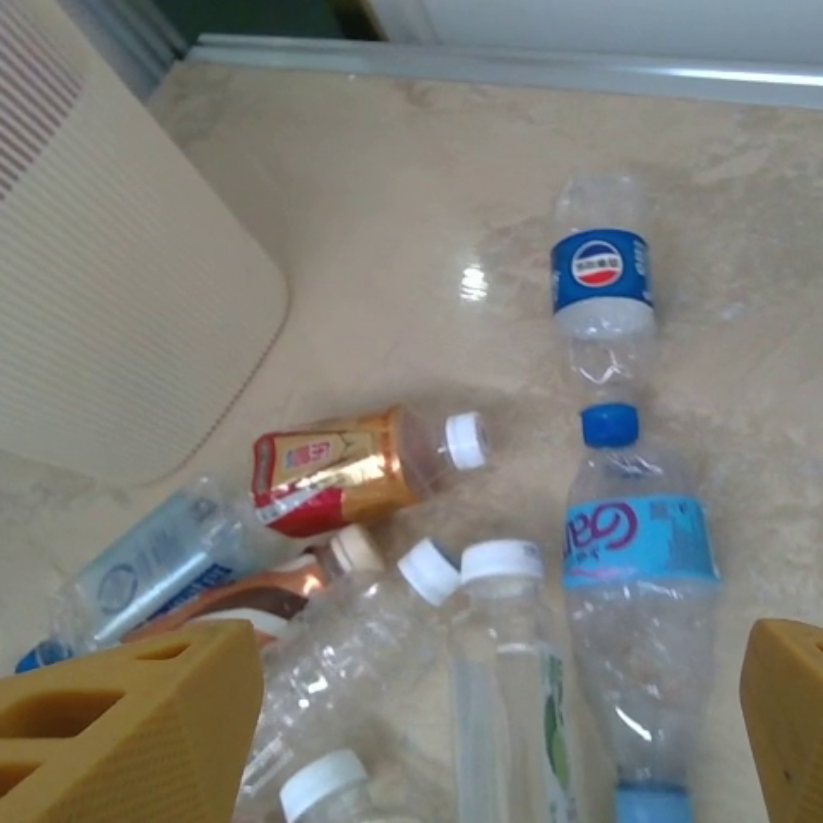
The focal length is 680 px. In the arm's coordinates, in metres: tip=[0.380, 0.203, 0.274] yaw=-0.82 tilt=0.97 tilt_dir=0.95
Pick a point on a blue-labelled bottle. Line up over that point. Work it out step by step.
Blue-labelled bottle: at (643, 583)
Where the gripper would land: (653, 720)
Offset right in the picture ≈ 0.002 m
Offset up in the picture ≈ 0.054 m
Picture right, in the arm's axes = (cos(yaw), sin(yaw)) = (cos(-0.82), sin(-0.82)) = (0.682, -0.731)
Picture up, in the arm's axes = (-sin(yaw), cos(yaw)) = (0.731, 0.682)
Move = offset right × picture right + offset up × picture up = 0.002 × (0.682, -0.731) + 0.054 × (0.731, 0.682) = (0.041, 0.035) m
New position = tip + move = (0.380, 0.203) + (0.041, 0.035) = (0.421, 0.238) m
Distance to move = √(0.041² + 0.035²) = 0.054 m
Lined up already (within 0.02 m)? 0.054 ≥ 0.02, so no
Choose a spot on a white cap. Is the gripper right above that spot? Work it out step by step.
White cap: at (429, 573)
Where the gripper would land: (653, 720)
Offset right in the picture ≈ -0.101 m
Offset up in the picture ≈ 0.066 m
Picture right, in the arm's axes = (cos(yaw), sin(yaw)) = (cos(-0.82), sin(-0.82)) = (0.682, -0.731)
Picture up, in the arm's axes = (-sin(yaw), cos(yaw)) = (0.731, 0.682)
Move = offset right × picture right + offset up × picture up = -0.101 × (0.682, -0.731) + 0.066 × (0.731, 0.682) = (-0.021, 0.119) m
New position = tip + move = (0.380, 0.203) + (-0.021, 0.119) = (0.359, 0.322) m
Distance to move = √((-0.021)² + 0.119²) = 0.121 m
Lined up (within 0.02 m)? 0.121 ≥ 0.02, so no
